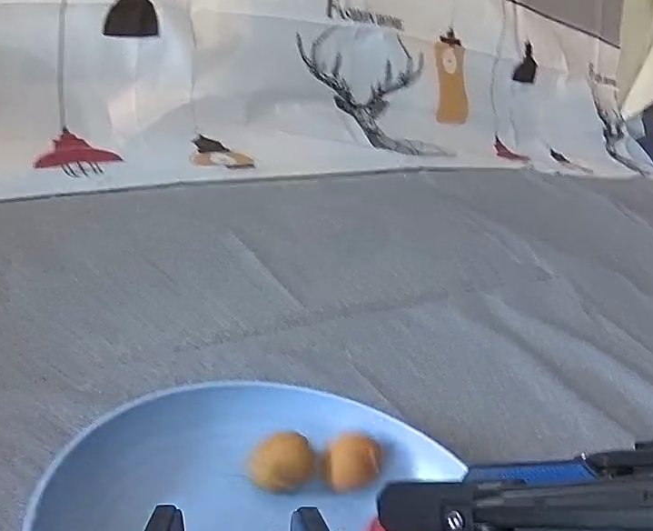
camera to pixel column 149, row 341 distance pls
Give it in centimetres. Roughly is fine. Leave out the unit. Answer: 36
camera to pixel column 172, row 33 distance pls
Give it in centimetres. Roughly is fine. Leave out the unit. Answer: 62
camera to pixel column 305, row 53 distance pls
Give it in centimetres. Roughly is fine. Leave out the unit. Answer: 73
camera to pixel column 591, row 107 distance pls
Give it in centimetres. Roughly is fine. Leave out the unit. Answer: 110
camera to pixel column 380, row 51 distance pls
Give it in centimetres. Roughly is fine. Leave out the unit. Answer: 79
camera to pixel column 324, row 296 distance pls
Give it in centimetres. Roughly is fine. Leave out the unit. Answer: 45
